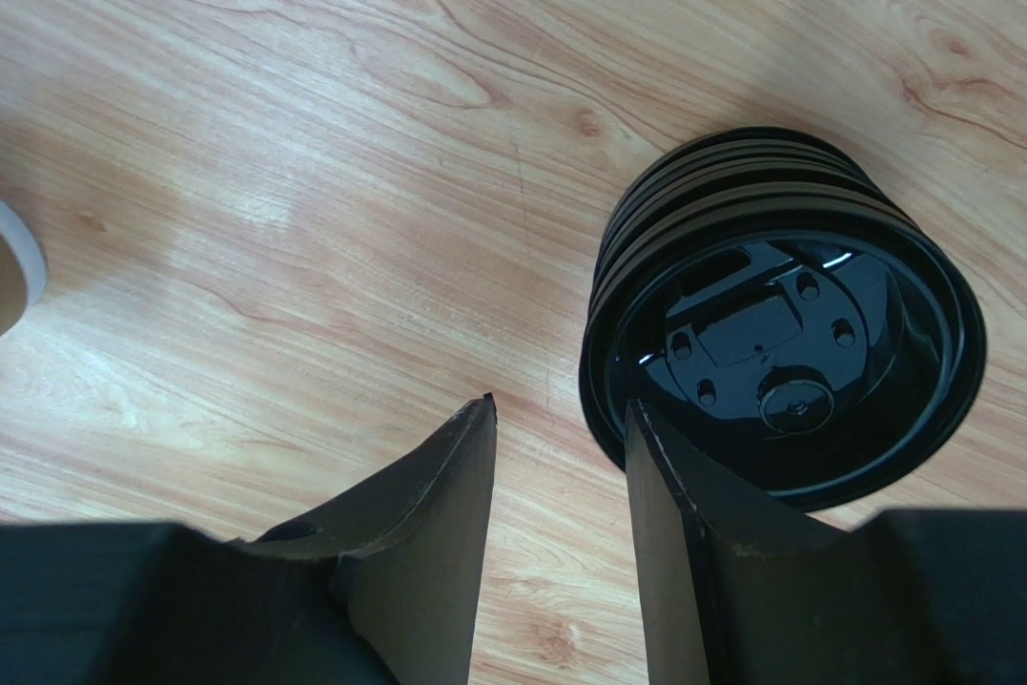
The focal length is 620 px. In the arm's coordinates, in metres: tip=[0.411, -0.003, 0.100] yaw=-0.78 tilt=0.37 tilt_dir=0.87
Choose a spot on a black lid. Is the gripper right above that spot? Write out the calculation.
Black lid: at (786, 323)
Going straight down, the gripper lands at: (568, 276)
Gap right in the image ~ 0.056 m
Gap up in the image ~ 0.017 m (as if seen from straight overhead; perspective puts the point's pixel below the landing spot)
Image right, in the arm's axes = (cos(yaw), sin(yaw)) = (cos(-0.78), sin(-0.78)) = (0.711, -0.703)
Image up, in the arm's axes = (-sin(yaw), cos(yaw)) = (0.703, 0.711)
Move = gap right * image right + gap up * image up = 0.056 * (0.711, -0.703) + 0.017 * (0.703, 0.711) = (0.052, -0.027) m
Goal = tip + move = (0.411, -0.003) + (0.052, -0.027) = (0.463, -0.030) m
Length of the move = sqrt(0.052**2 + (-0.027)**2) = 0.059 m
Lined up (within 0.02 m)? 0.059 >= 0.02, so no
